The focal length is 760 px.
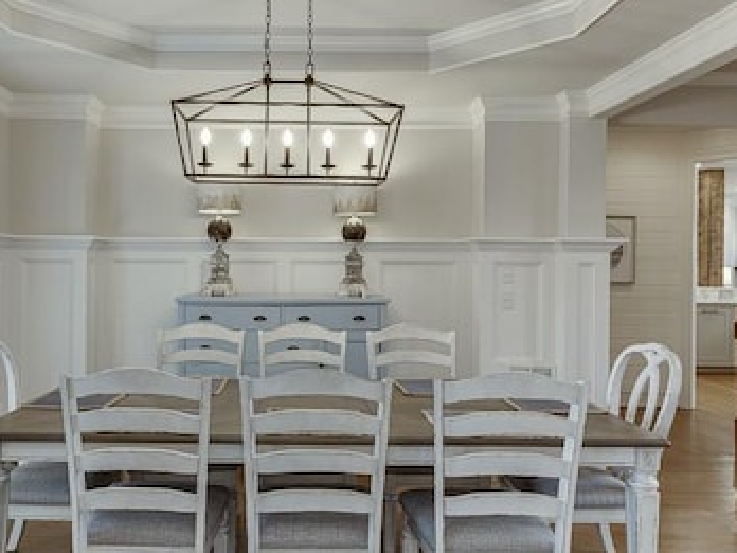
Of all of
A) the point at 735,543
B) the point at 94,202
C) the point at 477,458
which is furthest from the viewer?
the point at 94,202

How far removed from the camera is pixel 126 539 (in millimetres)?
2480

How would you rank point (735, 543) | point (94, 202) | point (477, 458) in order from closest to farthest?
point (477, 458), point (735, 543), point (94, 202)

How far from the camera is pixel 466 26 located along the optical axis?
4470 millimetres

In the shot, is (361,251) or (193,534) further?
(361,251)

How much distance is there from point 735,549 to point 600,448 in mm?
1640

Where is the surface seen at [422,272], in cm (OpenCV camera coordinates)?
(39, -3, 579)

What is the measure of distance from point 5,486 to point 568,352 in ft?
13.1

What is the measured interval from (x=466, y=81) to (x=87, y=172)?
2.71 m

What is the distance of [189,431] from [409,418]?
94 cm

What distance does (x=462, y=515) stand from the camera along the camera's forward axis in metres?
2.58

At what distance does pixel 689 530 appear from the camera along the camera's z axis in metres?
4.16

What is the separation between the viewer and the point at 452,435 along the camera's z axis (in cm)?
244

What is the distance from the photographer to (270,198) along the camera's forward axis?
18.7ft

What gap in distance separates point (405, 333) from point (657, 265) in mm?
4461

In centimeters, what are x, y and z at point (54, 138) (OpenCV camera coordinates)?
(-226, -99, 525)

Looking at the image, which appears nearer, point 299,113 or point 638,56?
point 638,56

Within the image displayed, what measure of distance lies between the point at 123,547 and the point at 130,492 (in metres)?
0.20

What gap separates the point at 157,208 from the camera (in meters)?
5.63

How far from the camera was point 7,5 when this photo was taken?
370 centimetres

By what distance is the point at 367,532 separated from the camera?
2556 millimetres

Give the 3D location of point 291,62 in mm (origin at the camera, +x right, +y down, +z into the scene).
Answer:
(-484, -1321, 4657)
